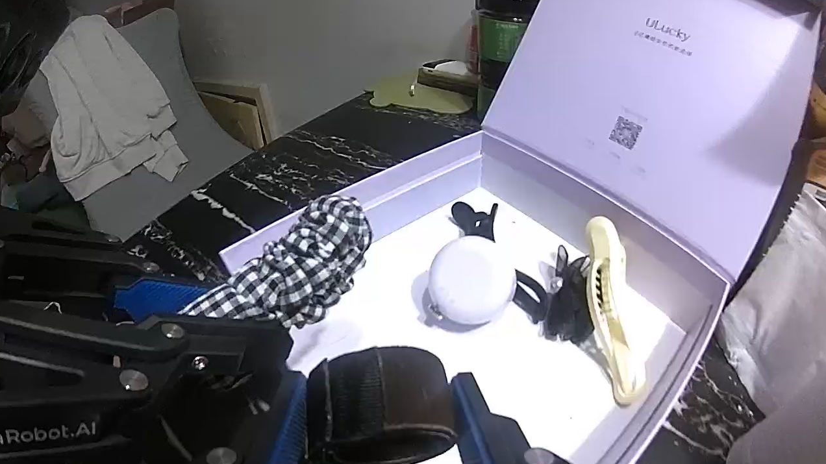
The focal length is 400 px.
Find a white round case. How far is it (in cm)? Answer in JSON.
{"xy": [471, 281], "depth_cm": 21.9}
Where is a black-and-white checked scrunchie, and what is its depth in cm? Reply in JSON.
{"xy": [310, 260], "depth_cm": 13.9}
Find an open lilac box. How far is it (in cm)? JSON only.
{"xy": [699, 341], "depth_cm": 16.2}
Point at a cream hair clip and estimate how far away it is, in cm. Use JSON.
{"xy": [614, 307], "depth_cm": 20.0}
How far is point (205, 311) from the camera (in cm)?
12.6
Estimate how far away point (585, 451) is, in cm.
17.5
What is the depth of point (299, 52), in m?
0.72
